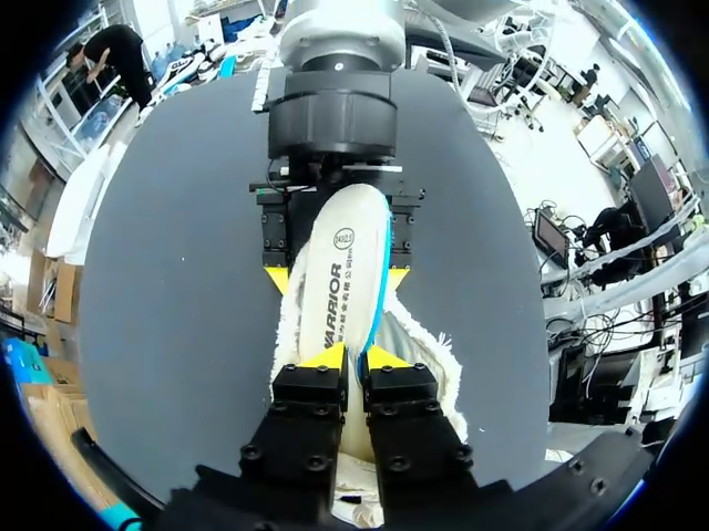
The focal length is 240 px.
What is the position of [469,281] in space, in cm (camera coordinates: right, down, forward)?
(11.9, 2.3, 22.8)

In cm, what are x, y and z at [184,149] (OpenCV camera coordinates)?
(-26.3, -16.9, 25.7)

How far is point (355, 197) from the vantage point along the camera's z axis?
123 millimetres

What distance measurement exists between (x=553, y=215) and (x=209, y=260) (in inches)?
76.47

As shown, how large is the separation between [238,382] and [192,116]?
43.1cm

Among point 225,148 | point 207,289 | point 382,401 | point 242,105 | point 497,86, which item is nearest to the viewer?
point 382,401

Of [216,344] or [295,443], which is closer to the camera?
[295,443]

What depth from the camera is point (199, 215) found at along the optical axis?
0.225 m

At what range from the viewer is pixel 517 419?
0.177 m

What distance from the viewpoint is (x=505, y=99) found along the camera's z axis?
1560mm

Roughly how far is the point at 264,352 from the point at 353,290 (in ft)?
0.424

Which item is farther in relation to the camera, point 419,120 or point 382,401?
point 419,120

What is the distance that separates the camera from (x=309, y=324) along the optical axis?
12.5cm

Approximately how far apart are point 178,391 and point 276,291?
0.161 metres

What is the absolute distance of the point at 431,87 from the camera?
13.83 inches

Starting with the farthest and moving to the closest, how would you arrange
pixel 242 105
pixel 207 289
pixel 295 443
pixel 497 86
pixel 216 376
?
pixel 497 86 → pixel 242 105 → pixel 207 289 → pixel 216 376 → pixel 295 443

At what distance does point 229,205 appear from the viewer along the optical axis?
0.232 m

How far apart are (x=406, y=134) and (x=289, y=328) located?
0.288 metres

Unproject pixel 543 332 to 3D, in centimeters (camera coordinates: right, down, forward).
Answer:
(23.6, 9.2, 21.6)

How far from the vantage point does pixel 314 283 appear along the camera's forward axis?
130mm

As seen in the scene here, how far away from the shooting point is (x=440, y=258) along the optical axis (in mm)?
233

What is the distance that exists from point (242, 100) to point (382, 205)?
1.221ft

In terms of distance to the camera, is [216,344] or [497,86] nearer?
[216,344]
